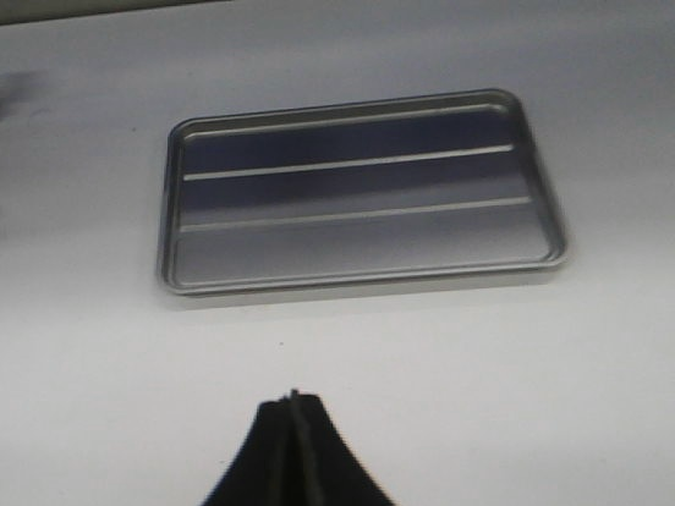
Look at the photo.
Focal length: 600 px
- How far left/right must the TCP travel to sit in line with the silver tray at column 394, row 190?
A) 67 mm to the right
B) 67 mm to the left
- A
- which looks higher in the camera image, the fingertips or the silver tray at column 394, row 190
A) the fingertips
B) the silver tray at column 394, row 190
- B
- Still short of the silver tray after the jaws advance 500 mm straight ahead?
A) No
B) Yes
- A
